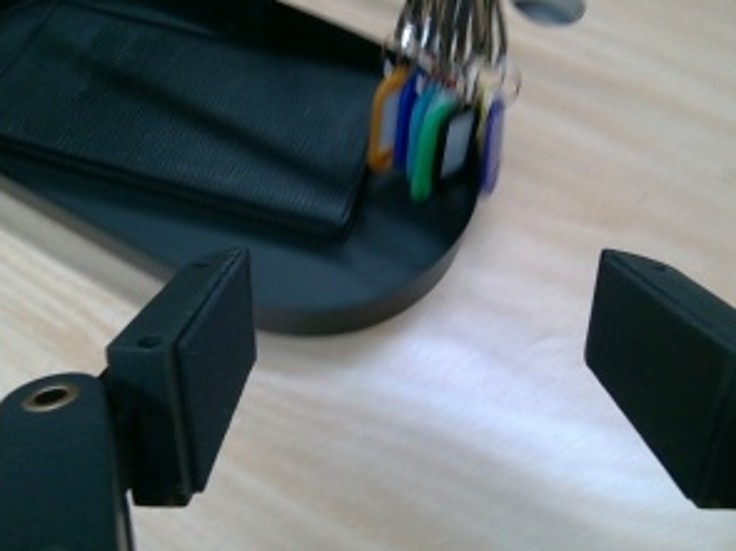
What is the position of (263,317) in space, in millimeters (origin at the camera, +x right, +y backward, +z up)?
(-42, -218, -17)

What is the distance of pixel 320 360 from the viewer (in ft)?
0.735

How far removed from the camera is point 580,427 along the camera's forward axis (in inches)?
8.51

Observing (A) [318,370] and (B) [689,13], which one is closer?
(A) [318,370]

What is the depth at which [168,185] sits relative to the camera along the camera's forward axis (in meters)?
0.244

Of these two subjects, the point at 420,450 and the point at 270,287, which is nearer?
the point at 420,450

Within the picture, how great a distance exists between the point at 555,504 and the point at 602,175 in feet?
0.543

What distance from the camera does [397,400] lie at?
218 millimetres

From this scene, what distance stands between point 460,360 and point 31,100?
229 millimetres

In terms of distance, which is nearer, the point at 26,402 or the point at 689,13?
the point at 26,402

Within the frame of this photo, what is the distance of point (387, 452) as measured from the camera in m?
0.208

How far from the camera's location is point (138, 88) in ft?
0.854

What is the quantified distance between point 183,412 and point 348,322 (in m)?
0.146

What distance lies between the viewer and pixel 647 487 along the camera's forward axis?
0.678 ft

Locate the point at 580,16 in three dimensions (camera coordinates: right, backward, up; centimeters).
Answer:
(13.5, -33.9, 16.5)

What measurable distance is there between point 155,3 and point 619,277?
321 mm

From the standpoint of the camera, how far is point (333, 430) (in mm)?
211
